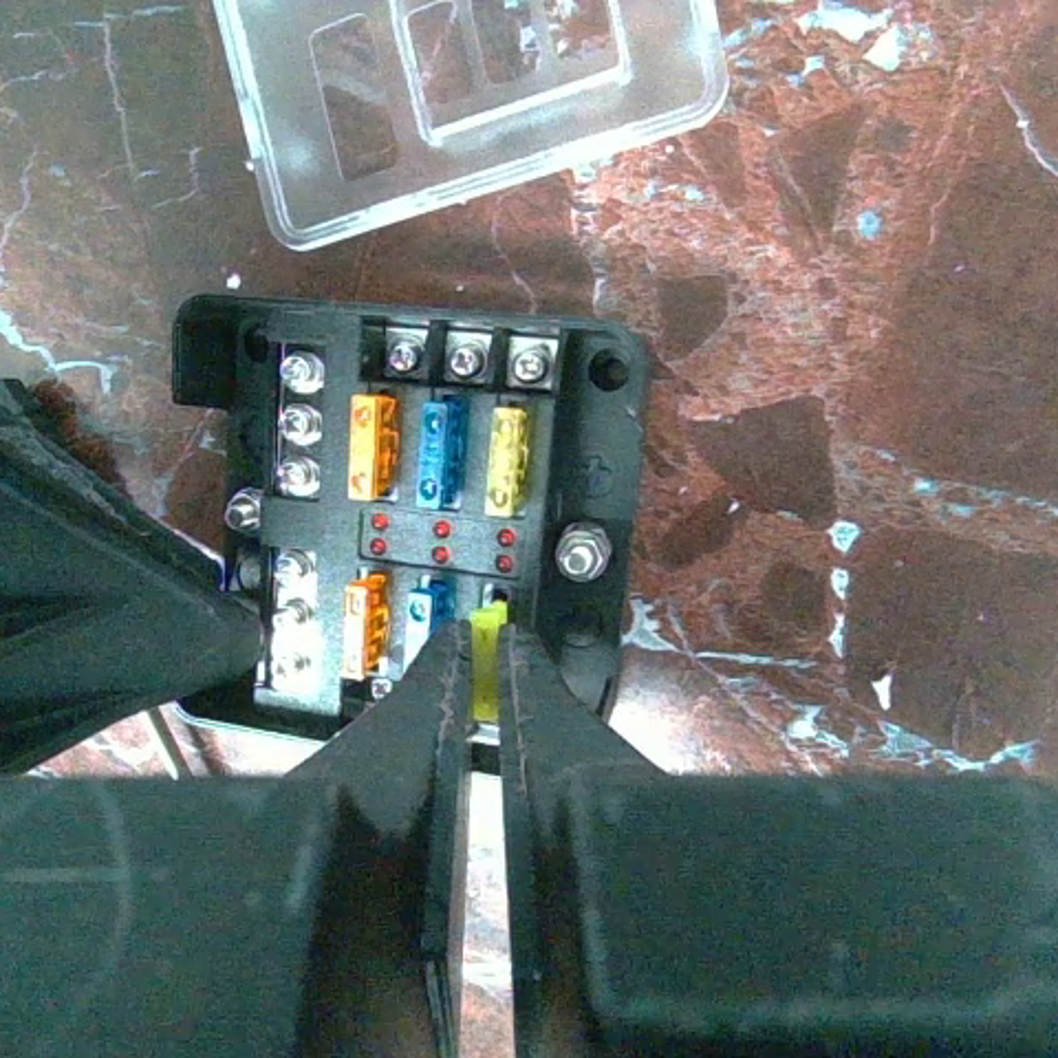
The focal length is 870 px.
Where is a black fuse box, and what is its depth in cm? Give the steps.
Position in the image: (413, 519)
Edges: (227, 504), (632, 527)
Apparent span = sqrt((632 - 227)^2 + (527 - 504)^2) = 406 px
Real span ≈ 8.2 cm
Distance = focal length * real span / apparent span = 870 * 8.2 / 406 = 17.6 cm
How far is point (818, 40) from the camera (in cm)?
15.7
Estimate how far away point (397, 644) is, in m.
0.17
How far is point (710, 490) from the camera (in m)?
0.17
